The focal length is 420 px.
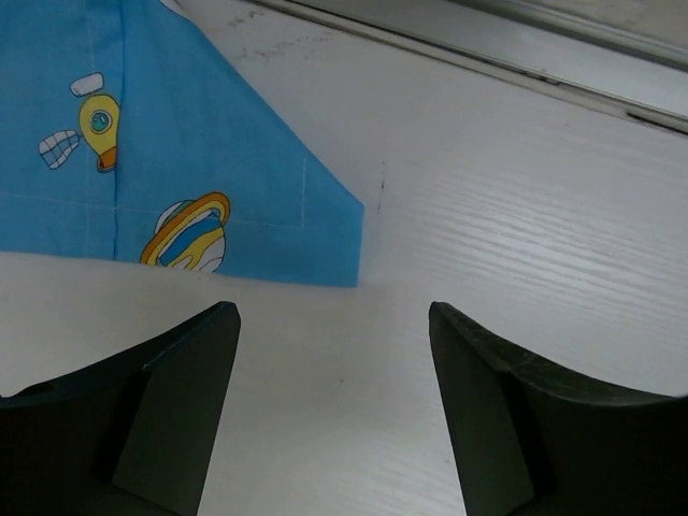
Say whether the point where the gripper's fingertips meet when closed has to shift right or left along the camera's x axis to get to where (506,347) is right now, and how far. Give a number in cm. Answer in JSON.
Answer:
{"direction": "right", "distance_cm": 4.3}

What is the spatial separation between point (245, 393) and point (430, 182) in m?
0.136

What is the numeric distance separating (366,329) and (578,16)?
0.172 m

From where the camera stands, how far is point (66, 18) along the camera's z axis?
0.629 feet

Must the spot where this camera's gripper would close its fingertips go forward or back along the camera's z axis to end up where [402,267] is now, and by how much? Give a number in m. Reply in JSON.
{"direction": "forward", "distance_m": 0.049}

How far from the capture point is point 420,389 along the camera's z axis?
0.655 ft

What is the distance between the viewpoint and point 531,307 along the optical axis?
19.5 cm

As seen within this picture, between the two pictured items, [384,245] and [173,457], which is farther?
[384,245]

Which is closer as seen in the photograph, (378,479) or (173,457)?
(173,457)

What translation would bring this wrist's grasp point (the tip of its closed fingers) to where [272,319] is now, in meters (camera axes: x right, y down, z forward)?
(-0.030, 0.011, 0.055)

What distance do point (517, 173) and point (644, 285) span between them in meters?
0.077

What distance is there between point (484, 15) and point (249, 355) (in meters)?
0.194

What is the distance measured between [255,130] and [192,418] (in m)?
0.135

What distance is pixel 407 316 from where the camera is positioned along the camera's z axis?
0.199m

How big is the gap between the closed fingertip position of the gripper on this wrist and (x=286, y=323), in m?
0.060

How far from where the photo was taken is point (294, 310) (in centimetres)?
20.3

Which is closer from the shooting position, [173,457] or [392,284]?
[173,457]

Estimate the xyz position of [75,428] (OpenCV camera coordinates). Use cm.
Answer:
(-4.0, 2.4, 6.2)

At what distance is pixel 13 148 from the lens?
7.85 inches

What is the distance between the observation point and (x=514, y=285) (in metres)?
0.195

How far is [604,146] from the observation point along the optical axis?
19.0 cm

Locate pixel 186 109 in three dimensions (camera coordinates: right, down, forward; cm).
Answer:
(-7.6, -7.3, 19.8)

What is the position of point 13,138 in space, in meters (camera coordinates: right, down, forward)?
(-0.160, -0.060, 0.199)

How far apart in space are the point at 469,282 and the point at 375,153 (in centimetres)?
7.5

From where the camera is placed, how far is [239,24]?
0.199 metres
